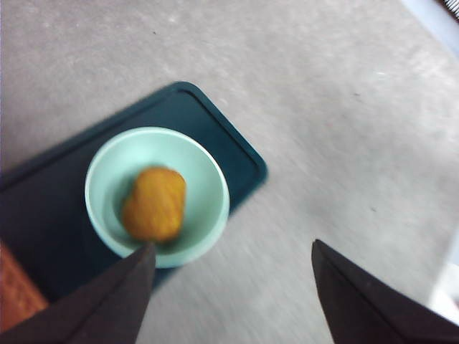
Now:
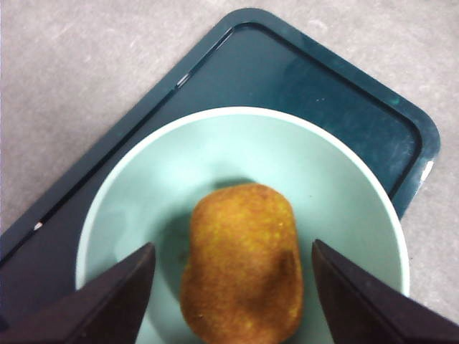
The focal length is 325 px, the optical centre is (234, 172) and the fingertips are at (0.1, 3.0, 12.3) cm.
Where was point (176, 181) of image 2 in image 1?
[132, 159]
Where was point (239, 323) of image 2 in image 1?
[153, 222]
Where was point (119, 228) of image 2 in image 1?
[103, 173]
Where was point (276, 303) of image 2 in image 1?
[171, 219]
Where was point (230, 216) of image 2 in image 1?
[157, 179]
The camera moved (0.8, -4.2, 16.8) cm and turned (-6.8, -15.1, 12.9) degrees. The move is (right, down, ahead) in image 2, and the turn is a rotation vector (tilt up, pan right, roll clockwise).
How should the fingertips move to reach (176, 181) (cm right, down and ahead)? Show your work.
In image 1: (132, 159)
Lens distortion: small
Corrected for the turn = (132, 159) rotated by (6.8, 15.1, -12.9) degrees = (215, 135)
Parallax in y = 135 - 181 = -46 px
Pixels from centre = 135 - 172 = -37 px
Depth = (focal length × move down - pixels from centre × move ahead) / parallax = (325 × (-4.2) - (-37) × 16.8) / (-46) = (-1365 - (-621.6)) / (-46) = -743.4 / (-46) = 16.2 cm
Right of the camera = (x - centre x) × depth / focal length = (176 - 234) × 16.2 / 325 = -2.9 cm
Down from the camera = (y - centre y) × depth / focal length = (181 - 172) × 16.2 / 325 = 0.4 cm
From the fingertips = (right, down, depth) - fingertips = (-2.9, 0.4, 16.2) - (0.1, 3.0, 12.3) = (-3.0, -2.6, 3.9) cm
Between the fingers? no
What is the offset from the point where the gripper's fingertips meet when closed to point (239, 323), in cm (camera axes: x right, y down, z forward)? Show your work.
In image 1: (153, 222)
Lens distortion: small
Corrected for the turn = (153, 222) rotated by (6.8, 15.1, -12.9) degrees = (248, 189)
Parallax in y = 189 - 323 = -134 px
Pixels from centre = 189 - 172 = 17 px
Depth = (focal length × move down - pixels from centre × move ahead) / parallax = (325 × (-4.2) - 17 × 16.8) / (-134) = (-1365 - 285.6) / (-134) = -1650.6 / (-134) = 12.3 cm
Right of the camera = (x - centre x) × depth / focal length = (239 - 234) × 12.3 / 325 = 0.2 cm
Down from the camera = (y - centre y) × depth / focal length = (323 - 172) × 12.3 / 325 = 5.7 cm
From the fingertips = (right, down, depth) - fingertips = (0.2, 5.7, 12.3) - (0.1, 3.0, 12.3) = (0.1, 2.7, 0.0) cm
Between the fingers? no
